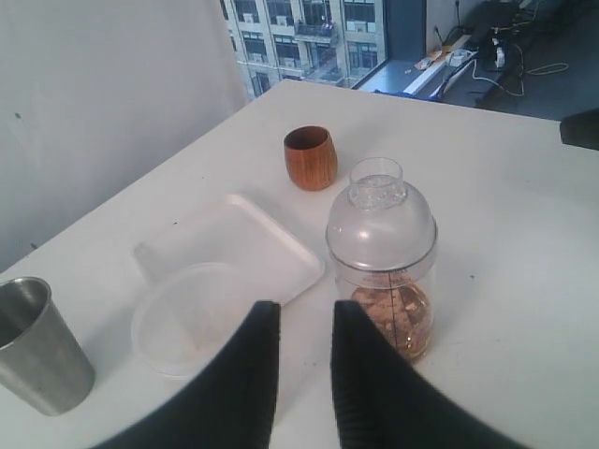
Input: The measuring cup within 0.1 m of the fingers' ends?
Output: no
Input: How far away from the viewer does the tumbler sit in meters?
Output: 0.407 m
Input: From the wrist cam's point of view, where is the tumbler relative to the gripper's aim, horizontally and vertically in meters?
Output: left: 0.232 m; down: 0.189 m
